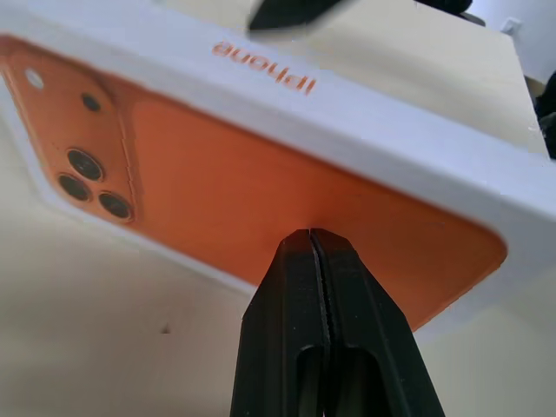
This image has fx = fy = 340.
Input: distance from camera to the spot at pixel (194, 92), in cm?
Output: Approximately 8.2cm.
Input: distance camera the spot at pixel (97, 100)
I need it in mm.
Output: Roughly 94mm from the viewpoint.
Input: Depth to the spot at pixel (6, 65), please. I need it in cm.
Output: Maybe 9.6cm.
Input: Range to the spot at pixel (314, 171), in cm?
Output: It's about 8.7cm away.
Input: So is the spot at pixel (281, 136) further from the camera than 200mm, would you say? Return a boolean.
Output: False
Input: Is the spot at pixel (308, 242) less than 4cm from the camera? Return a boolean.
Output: False
